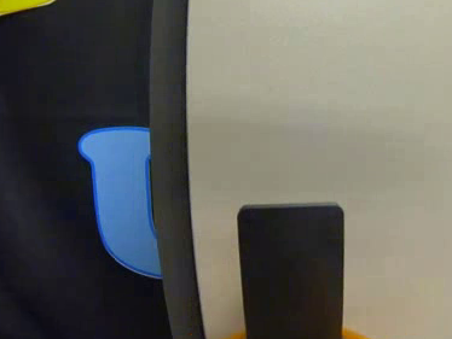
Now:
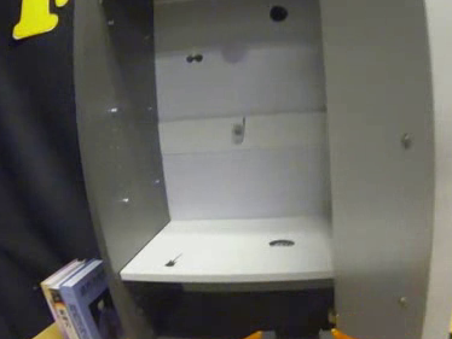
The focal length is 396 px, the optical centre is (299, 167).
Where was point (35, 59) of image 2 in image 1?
[21, 46]
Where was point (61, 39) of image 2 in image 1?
[63, 15]
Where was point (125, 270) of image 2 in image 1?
out of view
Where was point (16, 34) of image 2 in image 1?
out of view
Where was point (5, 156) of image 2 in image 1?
out of view
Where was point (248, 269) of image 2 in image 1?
out of view
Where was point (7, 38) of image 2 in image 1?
out of view
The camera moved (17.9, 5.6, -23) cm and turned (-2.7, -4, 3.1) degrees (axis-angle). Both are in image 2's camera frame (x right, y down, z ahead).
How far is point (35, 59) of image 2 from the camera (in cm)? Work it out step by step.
In image 1: (21, 46)
Lens distortion: too large to triangulate
Depth ≈ 85.7 cm
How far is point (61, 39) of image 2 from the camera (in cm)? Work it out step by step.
In image 1: (63, 15)
Lens distortion: too large to triangulate
Depth ≈ 84.9 cm
